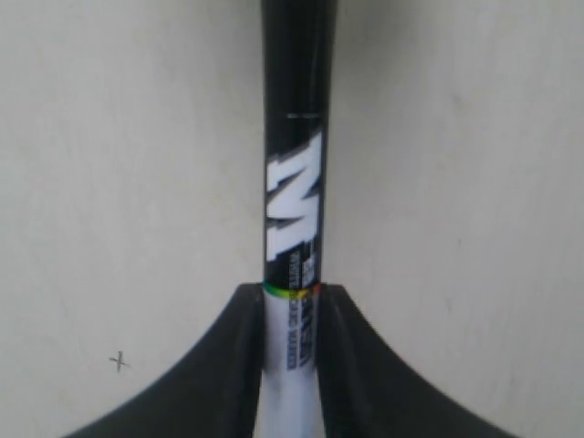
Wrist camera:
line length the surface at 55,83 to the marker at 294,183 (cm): 9.5
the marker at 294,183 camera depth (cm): 9.4
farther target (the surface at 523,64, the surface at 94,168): surface at 94,168
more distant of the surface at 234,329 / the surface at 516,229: surface at 516,229
